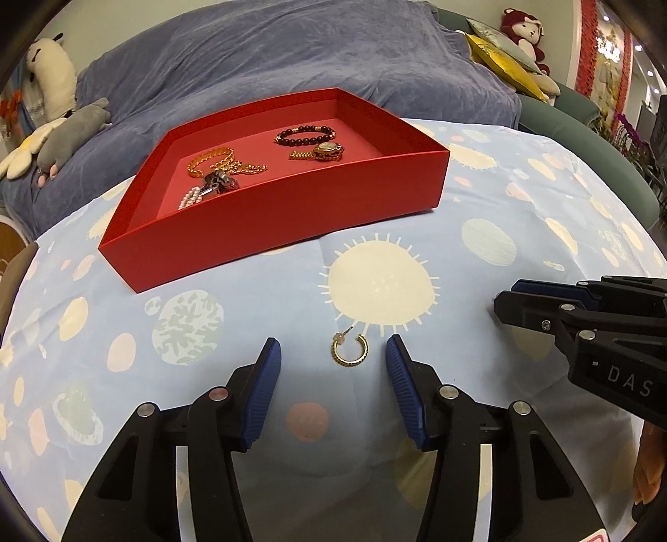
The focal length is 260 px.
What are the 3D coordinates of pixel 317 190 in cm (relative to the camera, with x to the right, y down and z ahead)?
(-1.0, -5.1, 14.0)

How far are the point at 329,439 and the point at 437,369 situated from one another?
0.06 metres

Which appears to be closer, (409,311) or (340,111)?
(409,311)

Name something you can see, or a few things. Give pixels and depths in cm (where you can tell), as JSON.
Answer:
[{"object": "gold watch", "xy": [323, 151], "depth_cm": 22.3}, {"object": "blue-grey cover", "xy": [292, 63], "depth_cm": 73.4}, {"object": "dark watch", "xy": [219, 181], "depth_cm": 20.8}, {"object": "dark bead bracelet", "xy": [307, 134]}, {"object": "red tray", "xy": [292, 217], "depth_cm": 15.0}, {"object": "pearl strand", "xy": [190, 200]}]

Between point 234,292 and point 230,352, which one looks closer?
point 230,352

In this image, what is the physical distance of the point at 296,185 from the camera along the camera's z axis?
0.436ft

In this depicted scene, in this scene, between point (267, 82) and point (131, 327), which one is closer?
point (131, 327)

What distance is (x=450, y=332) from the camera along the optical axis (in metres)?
0.13

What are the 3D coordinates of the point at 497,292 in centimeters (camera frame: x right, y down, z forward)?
(10.3, 0.8, 14.0)

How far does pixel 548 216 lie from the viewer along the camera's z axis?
0.19 m

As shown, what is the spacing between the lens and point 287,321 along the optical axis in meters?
0.13

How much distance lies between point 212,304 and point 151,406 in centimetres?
8.3

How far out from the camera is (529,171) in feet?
0.82

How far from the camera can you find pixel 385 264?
155mm

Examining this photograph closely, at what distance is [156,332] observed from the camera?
0.13 metres

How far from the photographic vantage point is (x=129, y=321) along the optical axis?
13.2cm

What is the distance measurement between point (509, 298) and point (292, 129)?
29.9cm

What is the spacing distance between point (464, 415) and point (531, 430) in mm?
23
